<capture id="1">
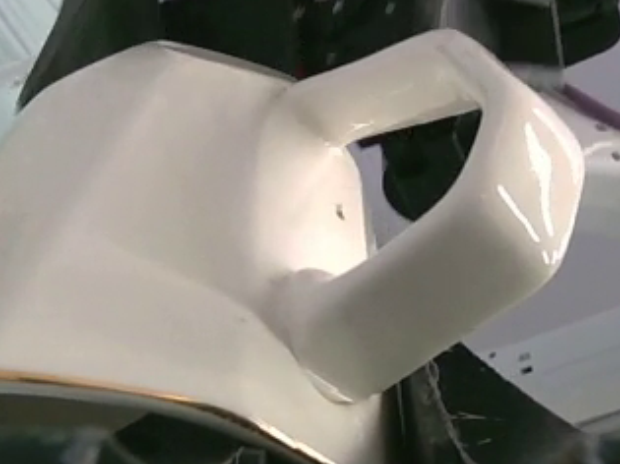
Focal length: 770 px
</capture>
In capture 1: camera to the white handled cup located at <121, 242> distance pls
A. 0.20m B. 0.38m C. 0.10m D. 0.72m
C
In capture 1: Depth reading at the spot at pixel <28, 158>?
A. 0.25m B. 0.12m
B
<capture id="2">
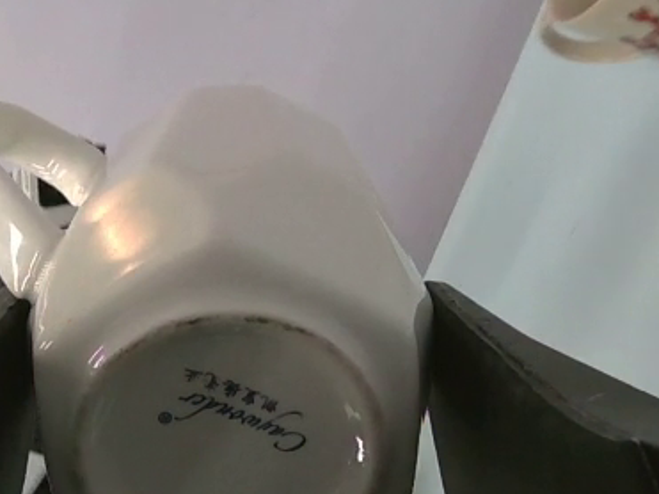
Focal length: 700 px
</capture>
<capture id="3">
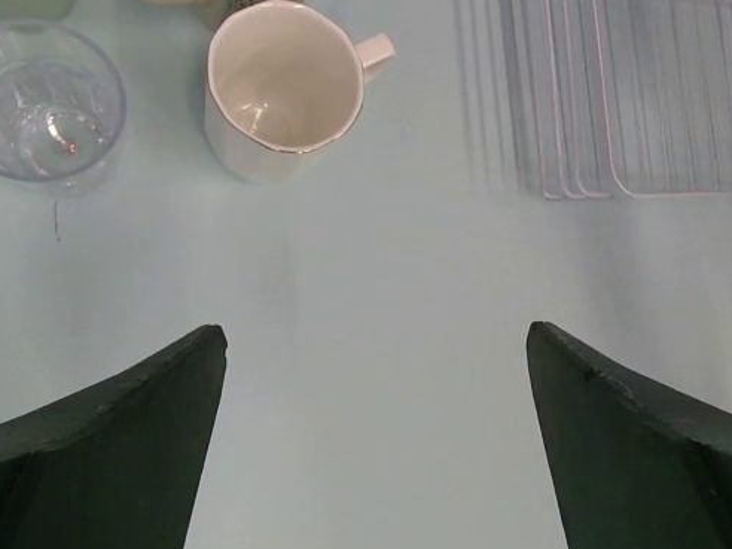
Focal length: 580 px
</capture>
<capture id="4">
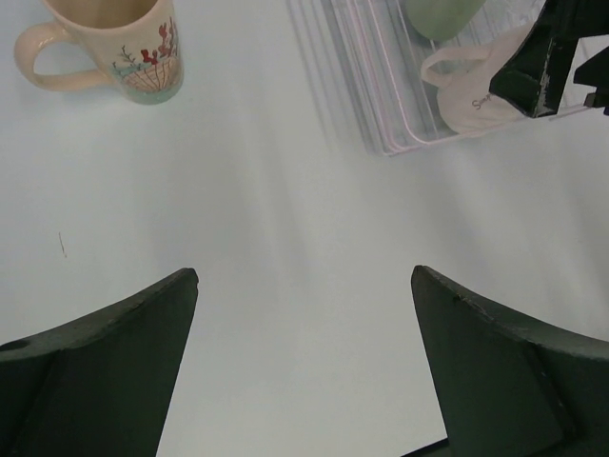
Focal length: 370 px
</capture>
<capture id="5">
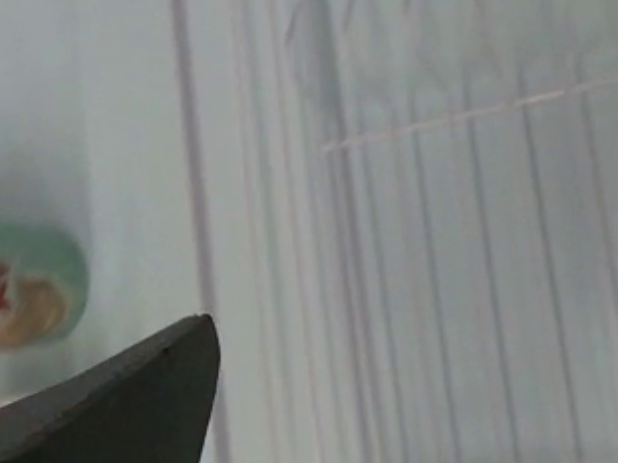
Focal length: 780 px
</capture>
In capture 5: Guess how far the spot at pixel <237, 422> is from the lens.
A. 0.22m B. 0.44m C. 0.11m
B
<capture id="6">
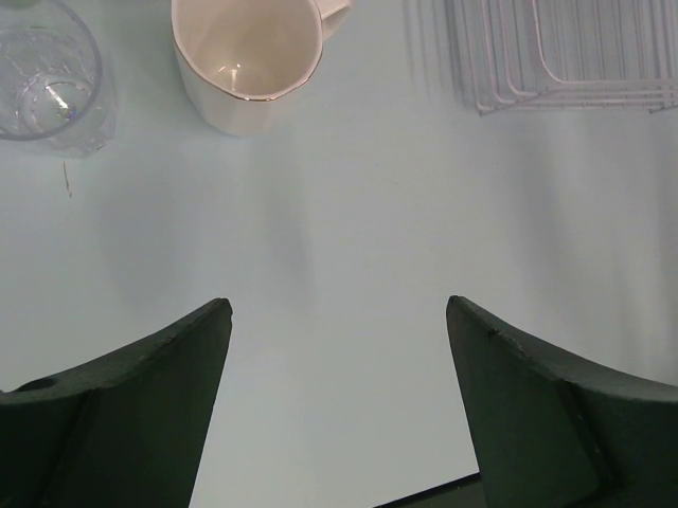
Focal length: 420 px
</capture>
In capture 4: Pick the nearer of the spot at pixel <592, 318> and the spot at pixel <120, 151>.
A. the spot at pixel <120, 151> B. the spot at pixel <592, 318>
A
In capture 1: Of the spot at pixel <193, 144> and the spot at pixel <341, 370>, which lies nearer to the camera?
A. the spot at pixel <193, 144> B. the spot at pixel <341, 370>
B
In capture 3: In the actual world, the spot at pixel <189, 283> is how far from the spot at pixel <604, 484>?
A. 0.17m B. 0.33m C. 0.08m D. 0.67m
B
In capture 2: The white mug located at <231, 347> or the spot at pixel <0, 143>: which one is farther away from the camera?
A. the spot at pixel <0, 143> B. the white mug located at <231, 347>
A
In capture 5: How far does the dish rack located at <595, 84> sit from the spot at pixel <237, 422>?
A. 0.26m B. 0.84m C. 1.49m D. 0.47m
A
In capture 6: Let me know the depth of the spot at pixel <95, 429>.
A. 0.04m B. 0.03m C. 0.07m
C
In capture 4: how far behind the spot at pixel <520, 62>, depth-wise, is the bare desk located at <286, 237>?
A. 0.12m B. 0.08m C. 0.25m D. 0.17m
A
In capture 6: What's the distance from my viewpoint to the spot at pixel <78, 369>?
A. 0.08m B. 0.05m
A
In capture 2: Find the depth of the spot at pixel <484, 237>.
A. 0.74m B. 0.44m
A
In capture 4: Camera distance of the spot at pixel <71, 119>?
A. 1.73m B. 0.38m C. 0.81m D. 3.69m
B
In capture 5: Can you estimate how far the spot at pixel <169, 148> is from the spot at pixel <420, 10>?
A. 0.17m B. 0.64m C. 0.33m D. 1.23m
A
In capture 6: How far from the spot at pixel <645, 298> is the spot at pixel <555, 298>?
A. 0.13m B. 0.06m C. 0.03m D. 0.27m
A
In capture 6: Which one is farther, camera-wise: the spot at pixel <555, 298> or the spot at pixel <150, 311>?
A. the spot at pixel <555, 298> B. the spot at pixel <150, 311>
A
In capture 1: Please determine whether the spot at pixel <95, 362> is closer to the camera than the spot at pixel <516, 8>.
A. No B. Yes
B
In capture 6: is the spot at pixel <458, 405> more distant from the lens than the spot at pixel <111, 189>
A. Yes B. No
A
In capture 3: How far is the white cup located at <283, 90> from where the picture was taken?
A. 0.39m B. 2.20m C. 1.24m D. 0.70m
A
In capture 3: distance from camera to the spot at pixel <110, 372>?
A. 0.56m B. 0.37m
B
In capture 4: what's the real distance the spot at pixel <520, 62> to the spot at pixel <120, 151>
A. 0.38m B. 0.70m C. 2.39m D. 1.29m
A
